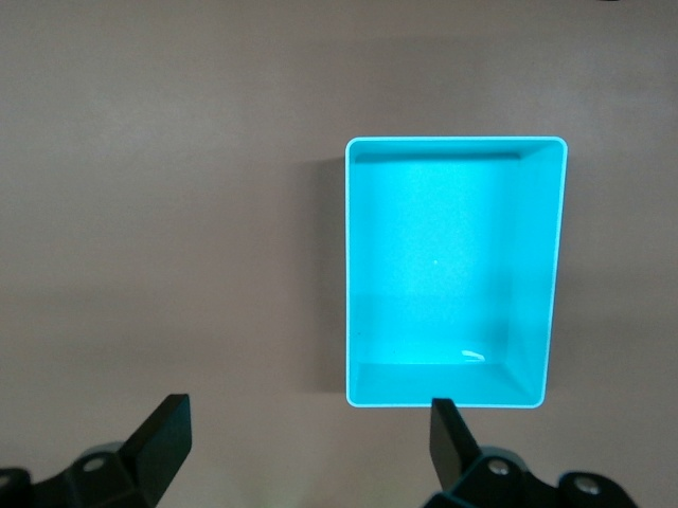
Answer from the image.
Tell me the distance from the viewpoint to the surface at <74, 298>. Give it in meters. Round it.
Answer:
0.59 m
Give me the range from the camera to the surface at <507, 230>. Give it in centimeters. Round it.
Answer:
55 cm
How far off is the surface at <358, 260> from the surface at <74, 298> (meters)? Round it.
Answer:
0.41 m
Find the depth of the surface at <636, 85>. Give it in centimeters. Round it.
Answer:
52 cm
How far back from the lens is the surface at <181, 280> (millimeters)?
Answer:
577 mm
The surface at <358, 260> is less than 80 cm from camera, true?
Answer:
yes
